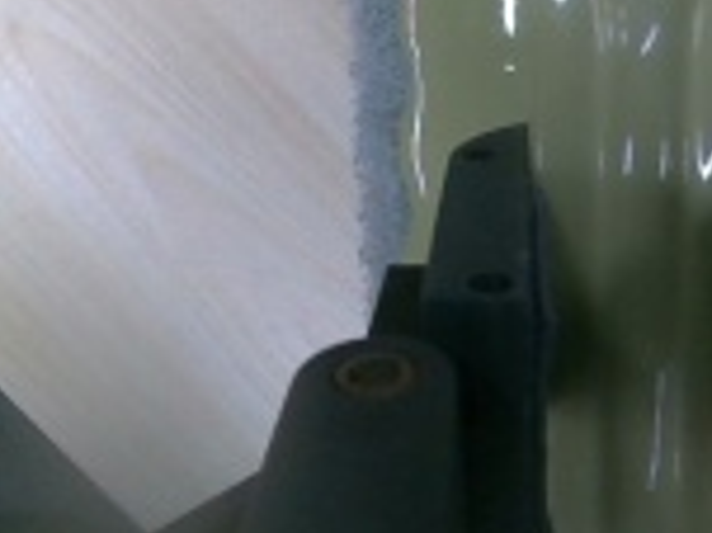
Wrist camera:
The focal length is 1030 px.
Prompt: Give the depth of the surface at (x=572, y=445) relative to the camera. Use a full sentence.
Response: The estimated depth of the surface at (x=572, y=445) from the camera is 9.4 centimeters.

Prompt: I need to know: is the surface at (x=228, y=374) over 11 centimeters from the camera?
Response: yes

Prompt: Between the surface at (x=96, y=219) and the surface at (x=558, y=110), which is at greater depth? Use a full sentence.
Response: Checking the surface at (x=96, y=219) against the surface at (x=558, y=110), the farther from the camera turns out to be the surface at (x=96, y=219).

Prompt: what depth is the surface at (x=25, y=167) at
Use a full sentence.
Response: From where the picture was taken, the surface at (x=25, y=167) is about 26.2 centimeters away.

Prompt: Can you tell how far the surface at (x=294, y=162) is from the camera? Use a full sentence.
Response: Looking through the camera, the surface at (x=294, y=162) is about 24.4 centimeters away.

